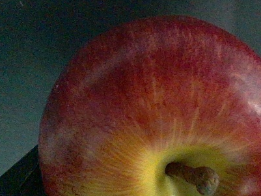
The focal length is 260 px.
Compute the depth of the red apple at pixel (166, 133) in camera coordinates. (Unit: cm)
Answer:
The depth is 6.4 cm.
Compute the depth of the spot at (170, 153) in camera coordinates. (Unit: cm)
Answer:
The depth is 6.8 cm.
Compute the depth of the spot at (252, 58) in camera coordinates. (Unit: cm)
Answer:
The depth is 6.8 cm.
